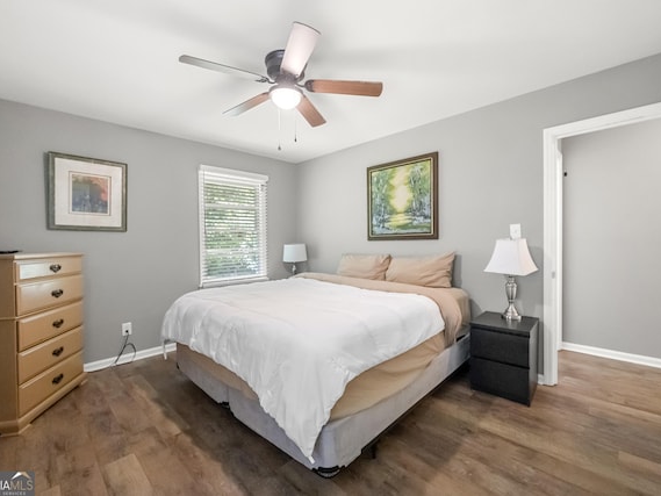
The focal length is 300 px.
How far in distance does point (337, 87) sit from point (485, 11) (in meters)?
0.89

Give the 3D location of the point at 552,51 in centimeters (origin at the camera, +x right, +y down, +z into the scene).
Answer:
(148, -131, 198)

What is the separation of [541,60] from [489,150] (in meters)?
0.81

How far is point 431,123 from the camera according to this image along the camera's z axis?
3200 millimetres

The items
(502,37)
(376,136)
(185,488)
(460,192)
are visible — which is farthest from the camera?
(376,136)

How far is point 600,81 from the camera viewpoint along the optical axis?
2.23 metres

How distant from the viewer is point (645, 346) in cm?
283

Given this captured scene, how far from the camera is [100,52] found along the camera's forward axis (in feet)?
6.38

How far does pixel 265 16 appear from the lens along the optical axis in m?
1.65

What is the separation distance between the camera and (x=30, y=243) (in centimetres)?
267

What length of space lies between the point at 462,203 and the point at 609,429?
1.99 meters

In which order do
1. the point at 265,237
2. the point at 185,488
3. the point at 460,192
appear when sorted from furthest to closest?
the point at 265,237
the point at 460,192
the point at 185,488

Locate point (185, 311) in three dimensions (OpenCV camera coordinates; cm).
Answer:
(-113, 50, 235)

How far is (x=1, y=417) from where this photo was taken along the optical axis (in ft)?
6.31

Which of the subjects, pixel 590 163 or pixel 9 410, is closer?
pixel 9 410

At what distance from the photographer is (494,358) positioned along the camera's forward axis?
230 centimetres

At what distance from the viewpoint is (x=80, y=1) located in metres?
1.53

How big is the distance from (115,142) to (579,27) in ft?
12.9

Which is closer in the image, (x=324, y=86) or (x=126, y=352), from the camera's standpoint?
(x=324, y=86)

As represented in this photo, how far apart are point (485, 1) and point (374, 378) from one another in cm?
210

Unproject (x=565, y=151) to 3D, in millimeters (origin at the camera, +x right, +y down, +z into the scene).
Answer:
(2559, -1050, 3243)

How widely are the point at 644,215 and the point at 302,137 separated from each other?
11.7ft

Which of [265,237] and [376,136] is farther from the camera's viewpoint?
[265,237]
